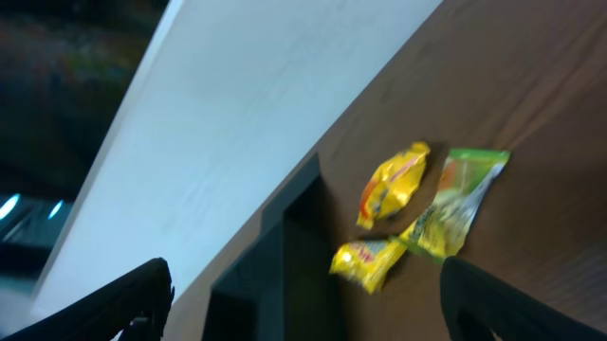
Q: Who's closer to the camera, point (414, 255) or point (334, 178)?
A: Point (414, 255).
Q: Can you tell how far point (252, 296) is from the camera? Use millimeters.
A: ~494 millimeters.
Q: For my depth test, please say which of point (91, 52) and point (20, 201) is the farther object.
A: Point (20, 201).
